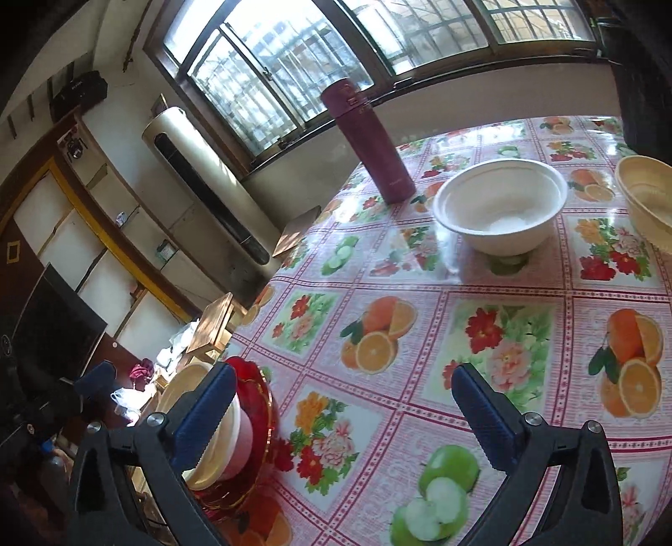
What's the z-distance of the point at [381, 108] from the camera? In cm, please. Number only.
106
Check whether the distance from the camera to the point at [423, 293] exceeds 16 cm. (Y/N)
Y.
Depth estimate for the point at [210, 156], please. In cm, please. Number only.
154
Check: the point at [186, 337] nearer than 90 cm to camera? (Y/N)
N.
Give the depth of the point at [308, 219] relative to the camera. In cm, please. Number only.
145
distance from camera to the point at [329, 361]? In cm, please. Number only.
27
Estimate how far from the lens the point at [415, 87] is. In cm, please. Number only.
89
Distance, the point at [381, 108] to the point at [415, 87]? In cm, please. Number only.
22
